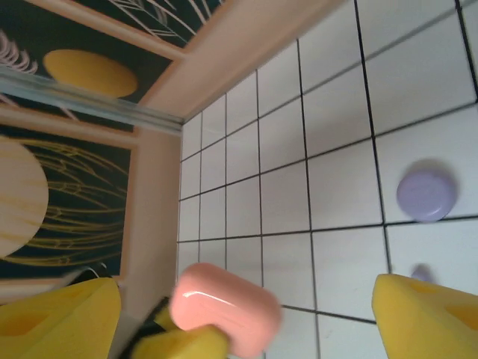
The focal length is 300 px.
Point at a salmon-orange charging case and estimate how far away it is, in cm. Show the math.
Location: (210, 295)
Edge pixels: (176, 286), (275, 335)
Span in pixels = √((275 − 176)² + (335 − 286)²) = 110 px
True span ≈ 5.6 cm
Depth = focal length × true span / span in pixels = 300 × 5.6 / 110 = 15.3 cm
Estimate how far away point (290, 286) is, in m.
0.405
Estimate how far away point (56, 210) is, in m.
0.630
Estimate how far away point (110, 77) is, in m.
0.631
